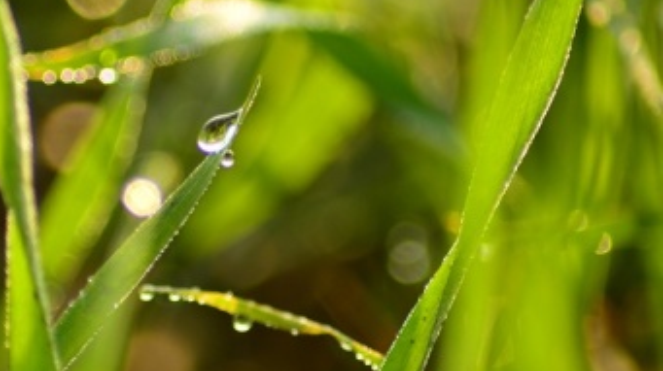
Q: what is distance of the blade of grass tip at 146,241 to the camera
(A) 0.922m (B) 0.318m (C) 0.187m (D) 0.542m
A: C
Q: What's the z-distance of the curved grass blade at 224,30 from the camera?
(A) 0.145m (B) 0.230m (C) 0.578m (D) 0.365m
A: B
